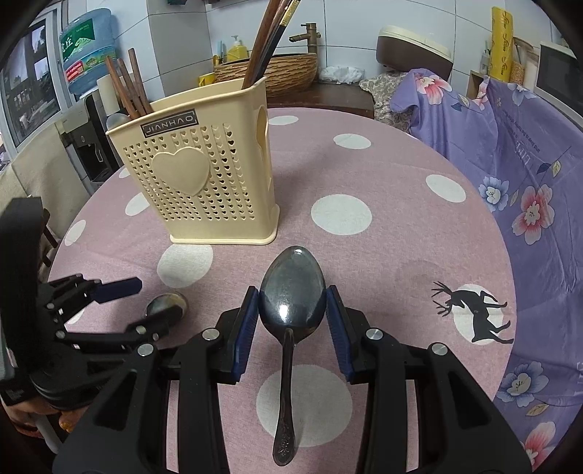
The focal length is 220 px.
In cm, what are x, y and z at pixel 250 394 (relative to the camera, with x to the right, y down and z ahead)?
(-3.2, 12.1, 13.8)

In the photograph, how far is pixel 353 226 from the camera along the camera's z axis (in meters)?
0.242

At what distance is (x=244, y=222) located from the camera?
0.705 feet

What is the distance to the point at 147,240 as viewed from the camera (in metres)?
0.254

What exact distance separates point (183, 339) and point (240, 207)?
0.133m

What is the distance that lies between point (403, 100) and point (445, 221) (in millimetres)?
404

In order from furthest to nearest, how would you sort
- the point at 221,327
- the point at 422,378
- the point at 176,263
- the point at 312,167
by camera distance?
the point at 312,167 > the point at 176,263 > the point at 221,327 > the point at 422,378

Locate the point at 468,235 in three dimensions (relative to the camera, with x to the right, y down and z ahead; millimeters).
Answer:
(220, 0, 217)

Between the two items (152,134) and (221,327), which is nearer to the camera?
(221,327)

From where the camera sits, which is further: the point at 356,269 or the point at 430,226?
the point at 430,226

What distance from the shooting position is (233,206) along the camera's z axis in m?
0.199

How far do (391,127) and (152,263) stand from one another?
1.708 feet

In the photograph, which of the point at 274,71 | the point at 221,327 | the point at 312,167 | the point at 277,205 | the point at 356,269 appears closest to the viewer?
the point at 221,327

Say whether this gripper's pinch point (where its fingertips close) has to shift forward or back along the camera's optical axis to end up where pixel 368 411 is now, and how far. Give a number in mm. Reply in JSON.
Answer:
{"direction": "back", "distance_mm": 81}

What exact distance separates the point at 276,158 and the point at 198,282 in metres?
0.235

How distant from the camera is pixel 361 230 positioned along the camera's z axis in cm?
23.7

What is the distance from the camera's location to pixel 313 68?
0.624 m

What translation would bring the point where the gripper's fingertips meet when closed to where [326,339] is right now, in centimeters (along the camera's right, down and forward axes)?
(2.6, 4.7, 3.6)

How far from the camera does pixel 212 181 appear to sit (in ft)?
0.579

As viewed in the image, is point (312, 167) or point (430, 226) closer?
point (430, 226)

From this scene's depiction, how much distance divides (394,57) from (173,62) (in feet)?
2.892

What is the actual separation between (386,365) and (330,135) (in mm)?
415

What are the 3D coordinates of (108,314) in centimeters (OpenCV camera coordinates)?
(-21.3, 9.2, 18.2)

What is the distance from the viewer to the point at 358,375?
0.214 feet

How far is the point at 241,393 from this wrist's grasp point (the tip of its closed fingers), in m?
0.095

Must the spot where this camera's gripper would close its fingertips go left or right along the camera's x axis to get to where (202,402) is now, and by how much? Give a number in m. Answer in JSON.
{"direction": "left", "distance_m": 0.027}

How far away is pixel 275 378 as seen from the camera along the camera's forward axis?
0.146 meters
